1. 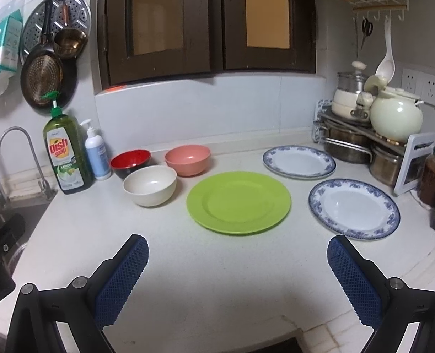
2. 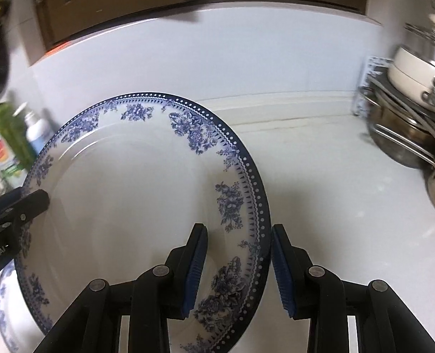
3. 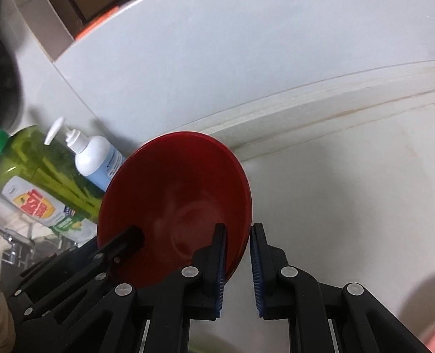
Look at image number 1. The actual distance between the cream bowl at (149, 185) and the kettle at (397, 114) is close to 23.3 inches.
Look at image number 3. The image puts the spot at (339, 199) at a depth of 8.4 inches.
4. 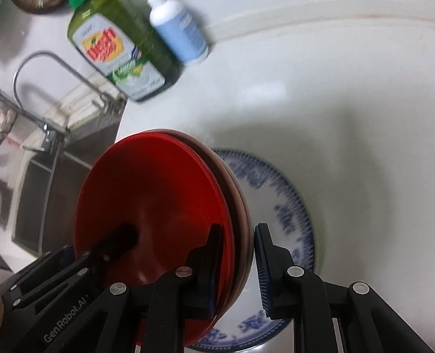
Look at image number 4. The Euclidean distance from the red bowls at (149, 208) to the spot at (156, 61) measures 9.5 inches.
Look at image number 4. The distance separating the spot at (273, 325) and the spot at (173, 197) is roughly 5.2 inches.
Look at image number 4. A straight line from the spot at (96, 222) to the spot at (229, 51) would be 12.5 inches long.
